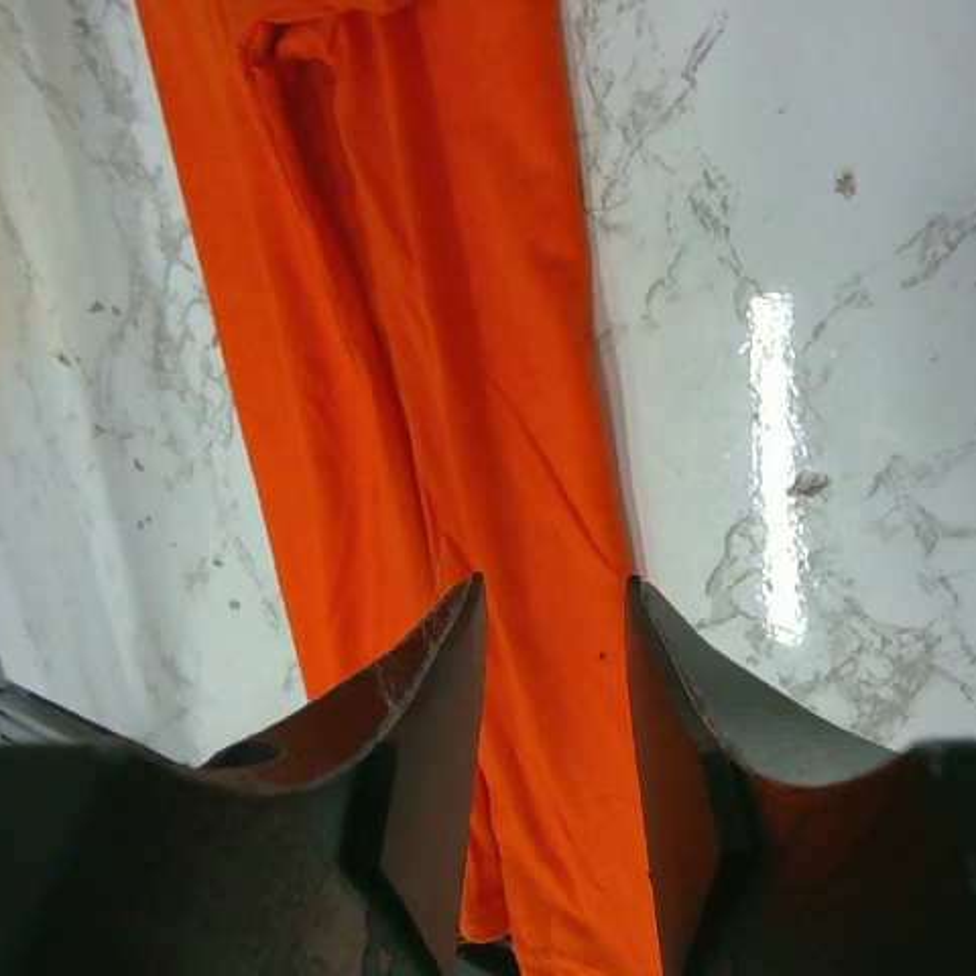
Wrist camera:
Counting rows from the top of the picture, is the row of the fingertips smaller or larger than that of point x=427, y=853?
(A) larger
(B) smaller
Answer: B
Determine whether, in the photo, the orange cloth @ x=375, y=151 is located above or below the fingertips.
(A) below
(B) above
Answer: B
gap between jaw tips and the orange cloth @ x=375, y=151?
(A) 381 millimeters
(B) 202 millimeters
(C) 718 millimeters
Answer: B
